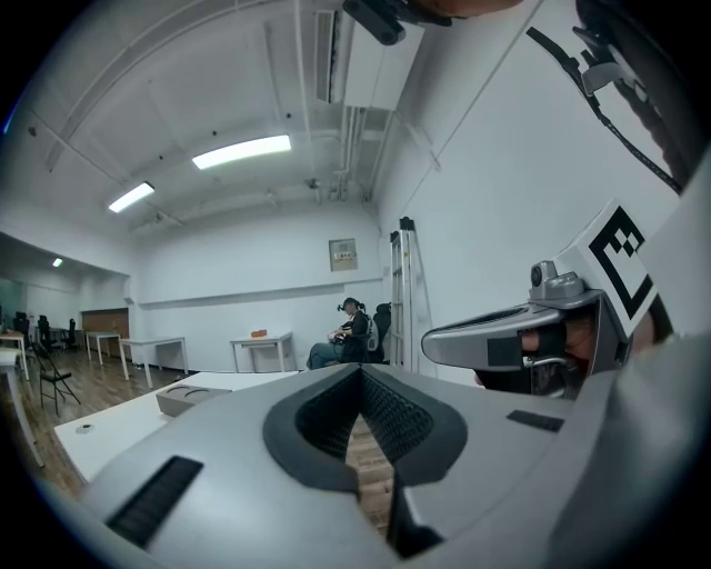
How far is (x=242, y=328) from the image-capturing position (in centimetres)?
249.9

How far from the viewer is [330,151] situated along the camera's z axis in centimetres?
207.8

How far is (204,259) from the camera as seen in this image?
2452 millimetres

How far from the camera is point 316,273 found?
2726mm

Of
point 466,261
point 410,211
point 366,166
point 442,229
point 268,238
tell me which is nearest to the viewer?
point 466,261

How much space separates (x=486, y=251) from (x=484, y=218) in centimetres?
21.3

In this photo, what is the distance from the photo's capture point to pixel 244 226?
263.8 centimetres

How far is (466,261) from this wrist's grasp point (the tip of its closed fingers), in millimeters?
1284

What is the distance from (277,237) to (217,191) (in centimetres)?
142.5

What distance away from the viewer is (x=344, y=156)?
200.3 centimetres

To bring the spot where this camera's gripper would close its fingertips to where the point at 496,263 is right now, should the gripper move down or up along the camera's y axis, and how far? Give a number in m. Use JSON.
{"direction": "up", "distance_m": 0.165}

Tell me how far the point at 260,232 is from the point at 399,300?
2575 mm

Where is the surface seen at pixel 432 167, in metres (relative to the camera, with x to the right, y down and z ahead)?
(0.630, -0.980, 1.203)

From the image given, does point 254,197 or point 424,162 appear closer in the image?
point 424,162

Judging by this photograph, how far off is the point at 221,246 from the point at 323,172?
2.23 metres

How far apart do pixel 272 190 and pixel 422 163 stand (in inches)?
89.86

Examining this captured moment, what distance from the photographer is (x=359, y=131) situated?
1.64 metres

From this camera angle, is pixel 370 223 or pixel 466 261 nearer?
pixel 466 261

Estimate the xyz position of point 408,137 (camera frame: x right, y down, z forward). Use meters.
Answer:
(0.526, -1.539, 1.419)

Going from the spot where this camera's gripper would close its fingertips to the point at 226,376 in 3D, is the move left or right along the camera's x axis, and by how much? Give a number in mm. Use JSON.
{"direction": "left", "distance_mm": 683}

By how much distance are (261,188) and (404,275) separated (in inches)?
103.49

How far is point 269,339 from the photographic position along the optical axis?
6.689 ft

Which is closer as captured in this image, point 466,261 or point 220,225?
point 466,261

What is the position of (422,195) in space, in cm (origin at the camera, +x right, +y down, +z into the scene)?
(62.4, -85.1, 147.8)

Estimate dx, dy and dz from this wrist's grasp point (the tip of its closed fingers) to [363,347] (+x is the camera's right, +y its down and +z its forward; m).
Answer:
(0.053, 0.711, 1.782)

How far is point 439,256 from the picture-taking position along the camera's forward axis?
1405 mm

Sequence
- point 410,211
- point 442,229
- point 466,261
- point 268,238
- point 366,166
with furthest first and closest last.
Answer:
point 268,238 → point 366,166 → point 410,211 → point 442,229 → point 466,261
